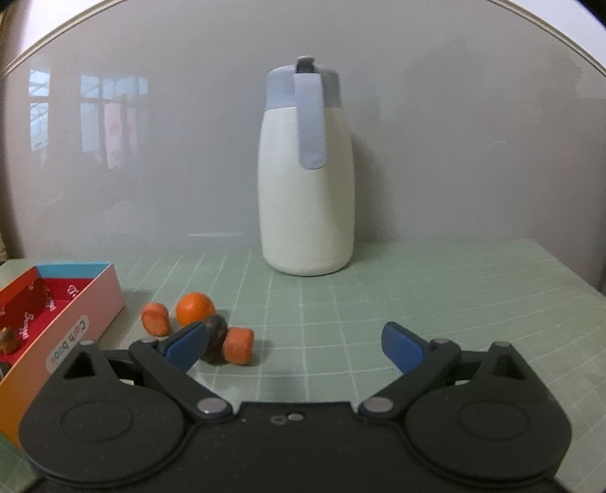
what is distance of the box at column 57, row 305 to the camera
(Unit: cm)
Close to 28.4 cm.
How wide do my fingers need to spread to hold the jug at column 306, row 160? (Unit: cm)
11.8 cm
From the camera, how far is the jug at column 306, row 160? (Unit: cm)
It's 25.8 cm away.
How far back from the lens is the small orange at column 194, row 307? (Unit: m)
Maybe 0.247 m.
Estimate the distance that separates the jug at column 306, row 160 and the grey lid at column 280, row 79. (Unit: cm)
Estimated: 11.9 cm.
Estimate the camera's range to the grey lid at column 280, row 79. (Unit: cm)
I'd say 27.9 cm.
